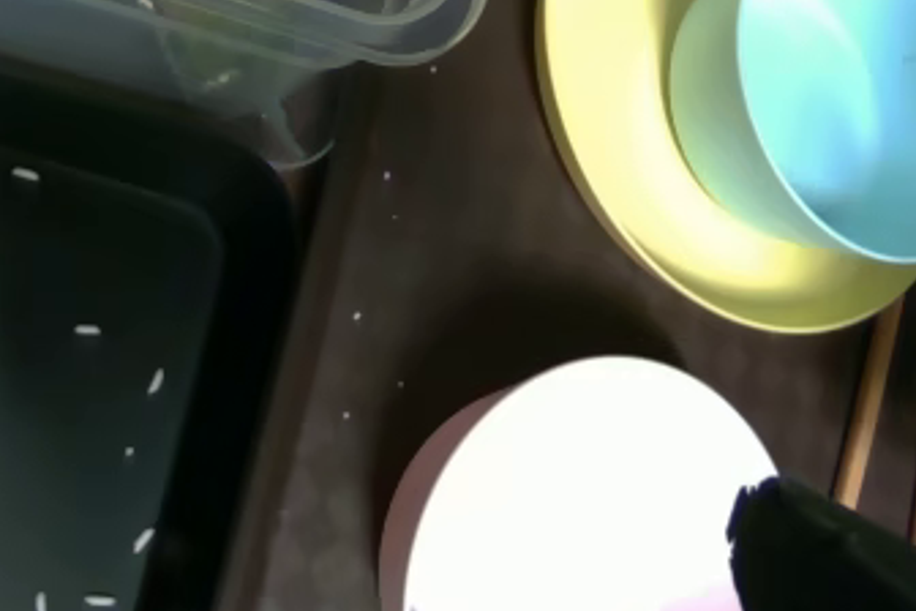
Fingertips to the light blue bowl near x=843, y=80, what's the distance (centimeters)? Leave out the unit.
30.1
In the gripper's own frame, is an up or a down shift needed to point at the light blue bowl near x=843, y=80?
down
